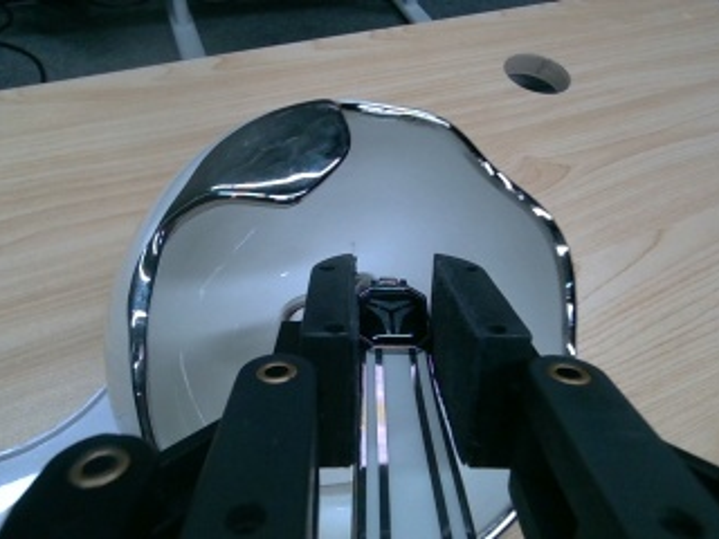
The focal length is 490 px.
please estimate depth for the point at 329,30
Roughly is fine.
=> 156 cm
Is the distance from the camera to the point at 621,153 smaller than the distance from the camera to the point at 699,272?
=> no
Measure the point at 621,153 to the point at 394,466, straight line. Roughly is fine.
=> 31 cm
